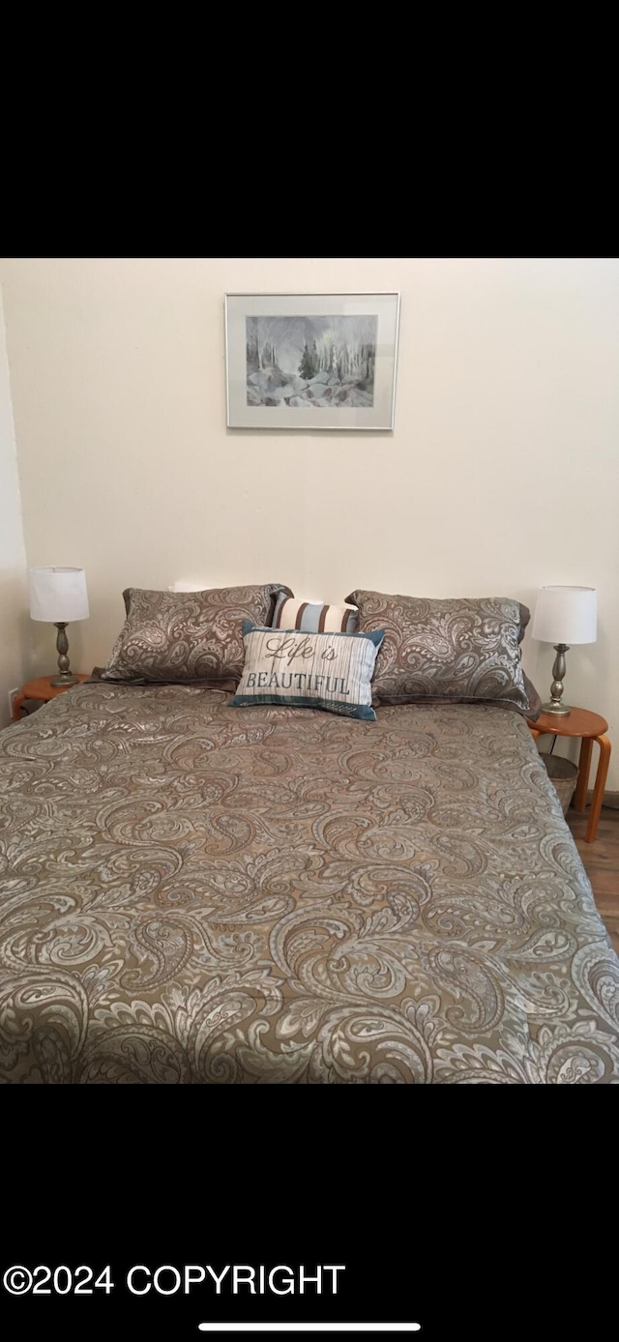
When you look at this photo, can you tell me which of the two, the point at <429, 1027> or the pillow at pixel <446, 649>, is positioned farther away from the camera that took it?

The pillow at pixel <446, 649>.

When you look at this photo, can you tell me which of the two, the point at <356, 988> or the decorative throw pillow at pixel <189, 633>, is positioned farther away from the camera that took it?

The decorative throw pillow at pixel <189, 633>.

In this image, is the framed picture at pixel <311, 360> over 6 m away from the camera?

No.

